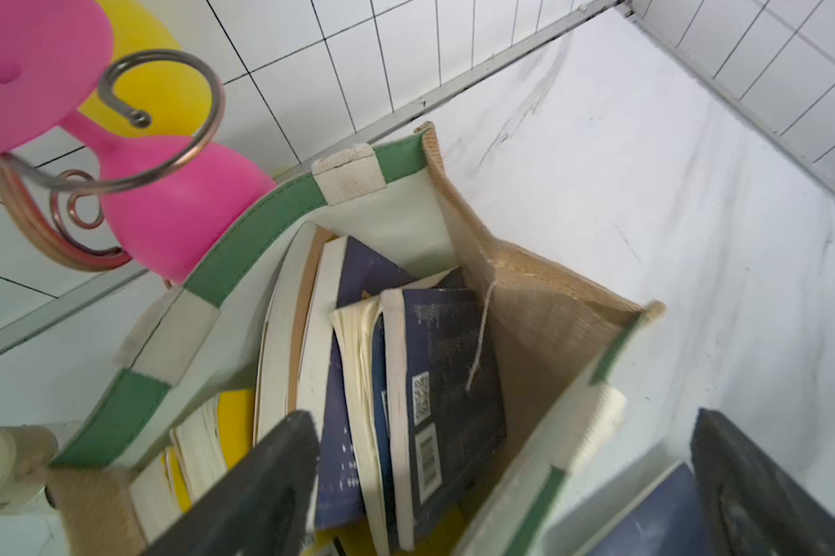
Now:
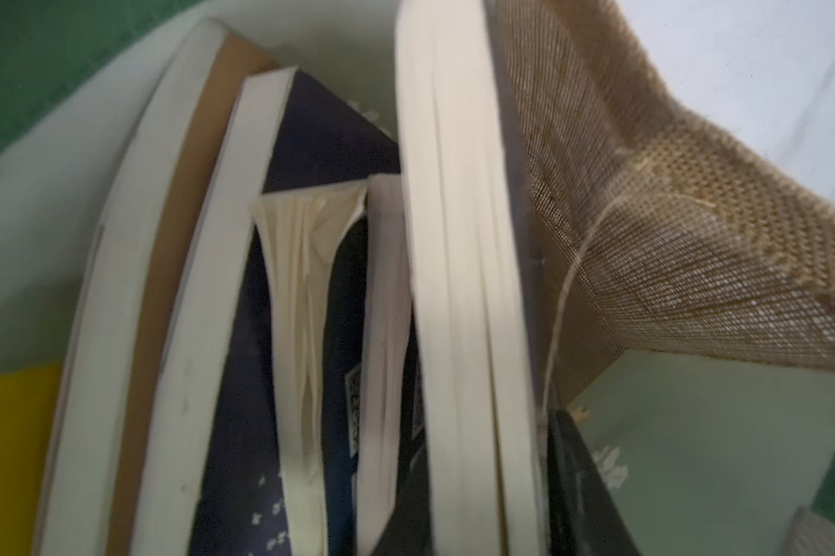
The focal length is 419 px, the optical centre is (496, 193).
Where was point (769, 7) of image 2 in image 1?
[638, 130]
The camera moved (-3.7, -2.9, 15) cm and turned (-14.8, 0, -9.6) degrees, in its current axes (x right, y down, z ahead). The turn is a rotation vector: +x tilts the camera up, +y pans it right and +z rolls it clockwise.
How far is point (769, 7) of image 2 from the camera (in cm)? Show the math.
Match in image 1: (638, 130)
Lens distortion: small, but non-square pixels can throw off triangulation
Depth by eye: about 39.4 cm
